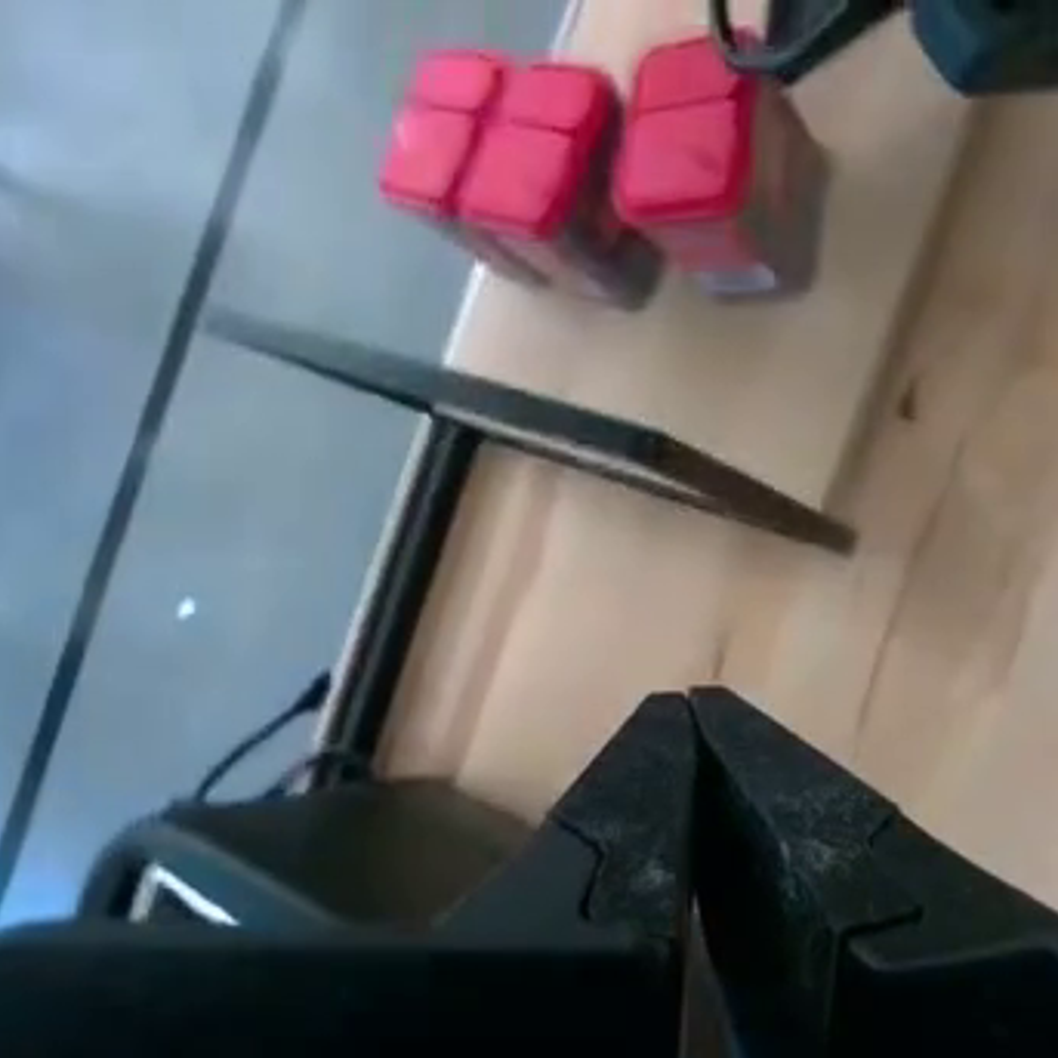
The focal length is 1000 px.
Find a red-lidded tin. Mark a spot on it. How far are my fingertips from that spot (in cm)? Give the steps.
Where the fingertips would meet: pixel (676, 738), depth ≈ 11.0 cm
Red-lidded tin: pixel (723, 168), depth ≈ 31.9 cm
Forward = object depth - fingertip depth = 31.9 - 11.0 = 20.9 cm
Right of the fingertips ≈ 3.5 cm
Down from the fingertips ≈ -14.6 cm
Straight-line distance = √(forward² + right² + down²) = √(20.9² + 3.5² + (-14.6)²) = 25.7 cm
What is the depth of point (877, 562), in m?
0.402
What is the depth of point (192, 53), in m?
2.147
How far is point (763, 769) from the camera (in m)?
0.083
